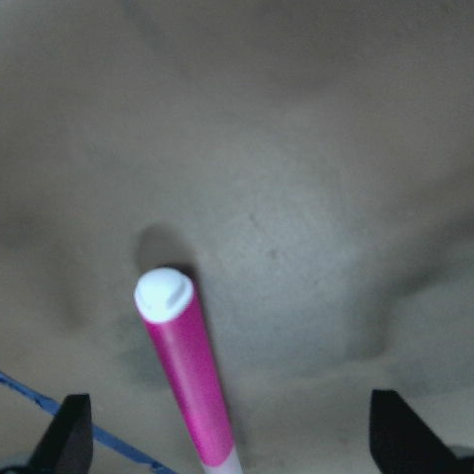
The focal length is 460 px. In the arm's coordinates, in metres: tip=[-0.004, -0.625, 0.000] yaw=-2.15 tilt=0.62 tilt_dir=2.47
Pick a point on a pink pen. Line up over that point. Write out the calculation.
Pink pen: pixel (167, 301)
Going straight down, the gripper lands at: (229, 405)
Error right in the image ~ -0.016 m
Error up in the image ~ 0.063 m
Image right, in the arm's axes = (cos(yaw), sin(yaw)) = (cos(-2.15), sin(-2.15)) = (-0.547, -0.837)
Image up, in the arm's axes = (-sin(yaw), cos(yaw)) = (0.837, -0.547)
Move = error right * image right + error up * image up = -0.016 * (-0.547, -0.837) + 0.063 * (0.837, -0.547) = (0.061, -0.021) m
Goal = tip + move = (-0.004, -0.625) + (0.061, -0.021) = (0.057, -0.646) m
Distance to move = sqrt(0.061**2 + (-0.021)**2) = 0.065 m
Already lined up (within 0.02 m)? 0.065 >= 0.02, so no
